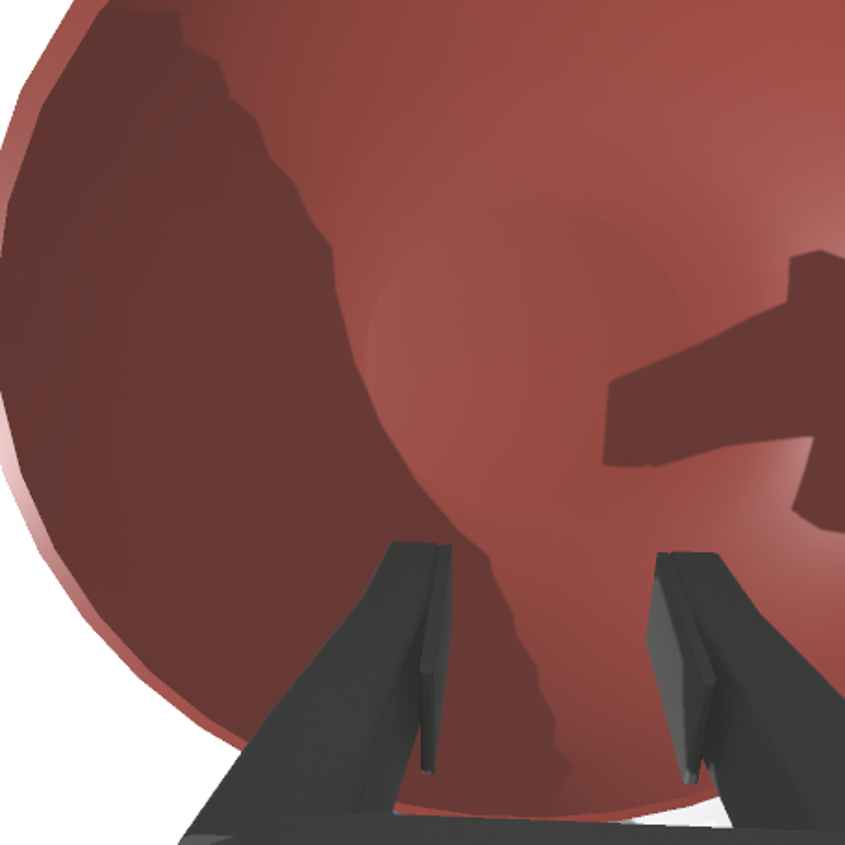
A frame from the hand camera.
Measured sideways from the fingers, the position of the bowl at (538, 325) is 0.2 cm to the left.
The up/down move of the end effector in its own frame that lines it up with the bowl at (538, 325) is 4.1 cm up.
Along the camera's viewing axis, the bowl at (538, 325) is 14.0 cm out.
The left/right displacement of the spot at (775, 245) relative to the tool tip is 4.3 cm to the right.
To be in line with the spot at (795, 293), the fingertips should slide 4.9 cm to the right.
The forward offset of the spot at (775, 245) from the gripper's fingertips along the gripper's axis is 3.2 cm.
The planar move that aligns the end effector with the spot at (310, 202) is 4.6 cm to the left and 6.6 cm up.
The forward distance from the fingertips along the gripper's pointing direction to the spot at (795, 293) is 3.1 cm.
